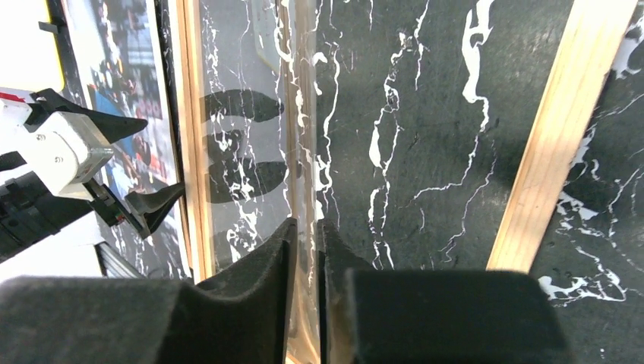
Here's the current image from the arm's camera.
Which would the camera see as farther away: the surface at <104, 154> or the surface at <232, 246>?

surface at <232, 246>

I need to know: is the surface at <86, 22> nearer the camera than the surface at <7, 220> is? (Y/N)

N

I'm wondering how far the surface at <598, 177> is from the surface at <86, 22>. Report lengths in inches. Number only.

24.5

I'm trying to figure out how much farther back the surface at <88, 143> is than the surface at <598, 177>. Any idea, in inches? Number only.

3.4

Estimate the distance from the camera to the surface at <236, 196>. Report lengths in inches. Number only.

13.8

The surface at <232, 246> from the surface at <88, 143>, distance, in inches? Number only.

7.5

